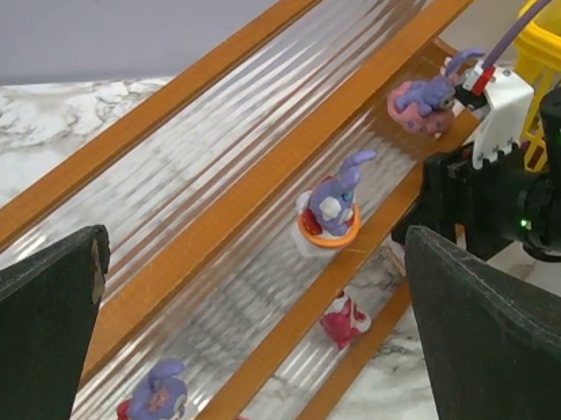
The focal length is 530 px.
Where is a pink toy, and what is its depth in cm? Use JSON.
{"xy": [344, 321], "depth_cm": 48.3}
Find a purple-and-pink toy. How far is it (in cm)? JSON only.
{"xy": [155, 407], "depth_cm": 30.7}
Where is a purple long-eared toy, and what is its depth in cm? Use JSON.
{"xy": [332, 199], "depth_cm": 36.3}
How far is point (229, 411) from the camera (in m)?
0.354
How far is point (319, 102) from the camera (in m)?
0.345
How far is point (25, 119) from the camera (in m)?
0.697
